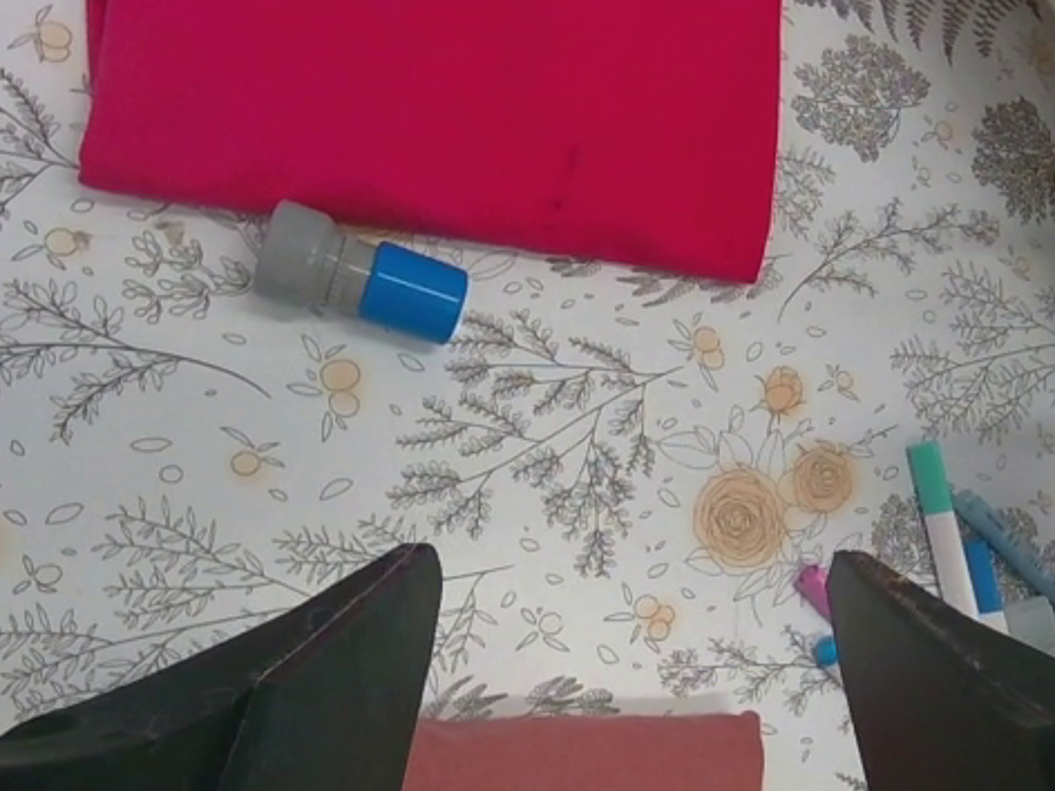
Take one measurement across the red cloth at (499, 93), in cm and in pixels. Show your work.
Physical size ≈ 24.2 cm
Edges: (91, 86), (777, 99)
Size in the image = √((777 - 91)² + (99 - 86)²) = 686 px
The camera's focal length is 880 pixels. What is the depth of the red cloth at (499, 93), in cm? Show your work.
Distance = focal length × physical size / size in the image = 880 × 24.2 / 686 = 31.0 cm
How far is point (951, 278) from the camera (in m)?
0.393
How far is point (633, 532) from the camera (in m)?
0.329
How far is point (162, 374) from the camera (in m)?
0.281
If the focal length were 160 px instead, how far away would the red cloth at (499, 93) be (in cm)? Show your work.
Distance = focal length × physical size / size in the image = 160 × 24.2 / 686 = 5.6 cm
